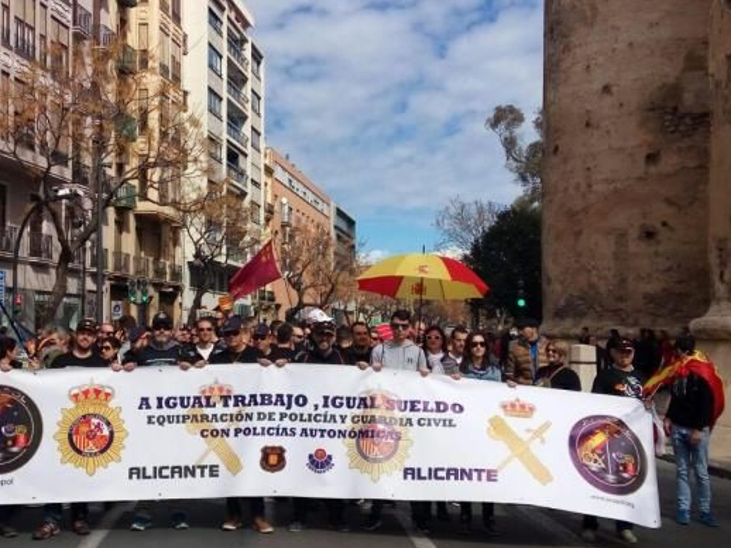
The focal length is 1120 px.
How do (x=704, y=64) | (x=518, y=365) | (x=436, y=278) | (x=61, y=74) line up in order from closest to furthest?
(x=518, y=365)
(x=436, y=278)
(x=704, y=64)
(x=61, y=74)

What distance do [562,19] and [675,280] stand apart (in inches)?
321

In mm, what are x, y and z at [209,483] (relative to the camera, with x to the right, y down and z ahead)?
(-1294, 1740, 9177)

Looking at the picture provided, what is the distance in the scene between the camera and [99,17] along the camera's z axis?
172 ft

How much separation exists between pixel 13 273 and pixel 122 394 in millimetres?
32731

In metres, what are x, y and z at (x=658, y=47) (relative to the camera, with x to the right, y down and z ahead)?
(7.66, -5.94, 29.93)

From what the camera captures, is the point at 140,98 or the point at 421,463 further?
the point at 140,98

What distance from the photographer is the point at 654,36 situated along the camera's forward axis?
2999 centimetres

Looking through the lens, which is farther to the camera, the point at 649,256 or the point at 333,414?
the point at 649,256

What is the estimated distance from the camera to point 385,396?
9.38 meters

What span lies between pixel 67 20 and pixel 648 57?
88.0 ft

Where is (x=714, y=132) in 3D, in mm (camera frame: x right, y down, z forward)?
(6888, -2800, 22601)

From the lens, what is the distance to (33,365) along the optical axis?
965cm

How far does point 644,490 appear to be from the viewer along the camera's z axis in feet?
30.1

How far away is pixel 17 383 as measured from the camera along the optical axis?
30.1 feet

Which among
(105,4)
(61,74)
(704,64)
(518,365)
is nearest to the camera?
(518,365)

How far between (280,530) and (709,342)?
14.2 meters

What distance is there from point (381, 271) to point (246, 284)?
596cm

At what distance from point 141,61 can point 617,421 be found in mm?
50089

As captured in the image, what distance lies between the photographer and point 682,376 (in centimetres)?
1080

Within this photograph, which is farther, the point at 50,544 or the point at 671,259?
the point at 671,259

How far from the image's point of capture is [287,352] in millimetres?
10659

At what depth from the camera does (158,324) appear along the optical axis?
1014cm
